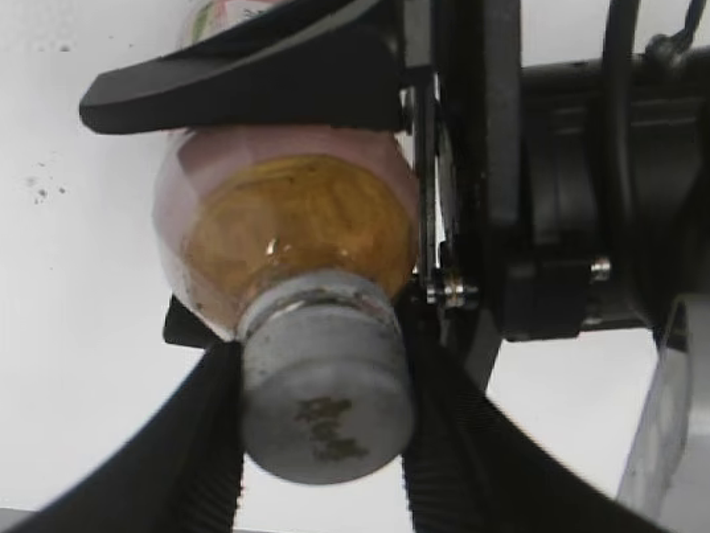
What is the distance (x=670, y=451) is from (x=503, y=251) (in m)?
0.045

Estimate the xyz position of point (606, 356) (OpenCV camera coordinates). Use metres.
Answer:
(0.169, 0.061, 0.447)

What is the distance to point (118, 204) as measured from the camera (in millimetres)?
323

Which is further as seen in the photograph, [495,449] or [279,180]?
[279,180]

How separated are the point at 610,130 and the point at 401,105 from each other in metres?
0.038

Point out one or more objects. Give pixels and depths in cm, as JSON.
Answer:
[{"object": "grey ribbed cap", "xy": [325, 392], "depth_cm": 10.2}, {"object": "bottle", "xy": [298, 225], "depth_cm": 12.4}]

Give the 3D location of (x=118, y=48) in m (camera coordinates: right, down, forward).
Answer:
(-0.102, -0.094, 0.277)

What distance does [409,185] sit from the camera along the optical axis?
13.8 centimetres

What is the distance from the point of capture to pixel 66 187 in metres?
0.313

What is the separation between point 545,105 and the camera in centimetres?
12.2

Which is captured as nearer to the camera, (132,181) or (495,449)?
(495,449)

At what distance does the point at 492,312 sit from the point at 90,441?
1.211 feet

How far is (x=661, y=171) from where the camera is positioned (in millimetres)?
119

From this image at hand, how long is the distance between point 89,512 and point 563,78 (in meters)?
0.107

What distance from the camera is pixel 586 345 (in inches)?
17.22

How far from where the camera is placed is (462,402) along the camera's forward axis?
9.5 centimetres

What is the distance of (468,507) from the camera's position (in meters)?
0.079

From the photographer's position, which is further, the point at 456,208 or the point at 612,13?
the point at 456,208
